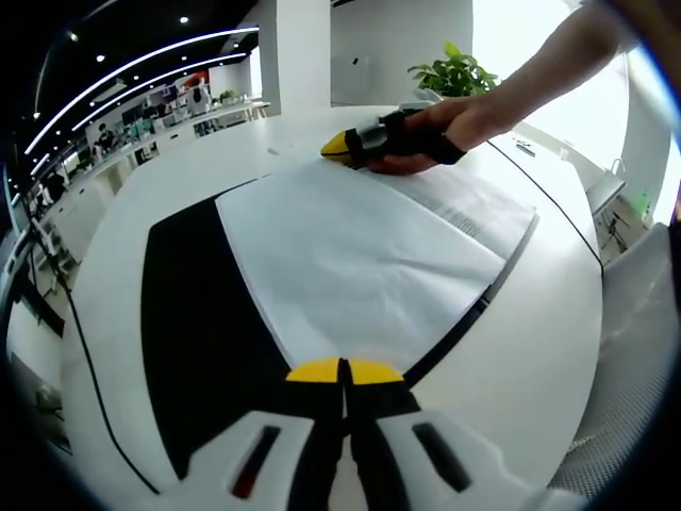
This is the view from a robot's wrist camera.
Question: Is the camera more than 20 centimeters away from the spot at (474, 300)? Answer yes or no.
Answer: no

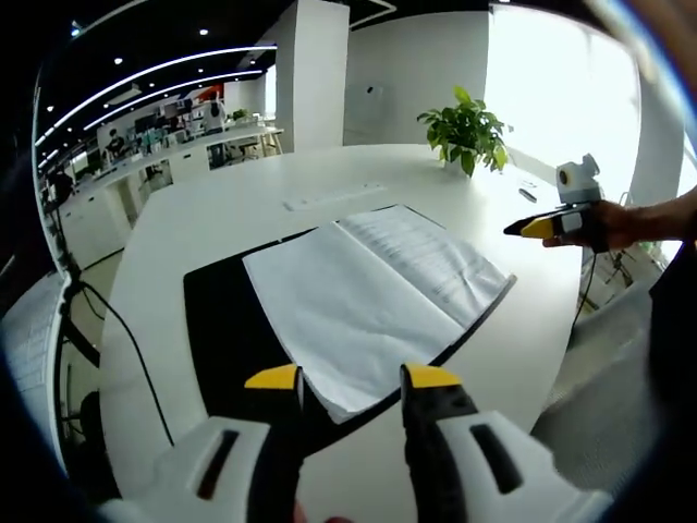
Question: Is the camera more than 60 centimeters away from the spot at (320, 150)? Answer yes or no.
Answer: yes

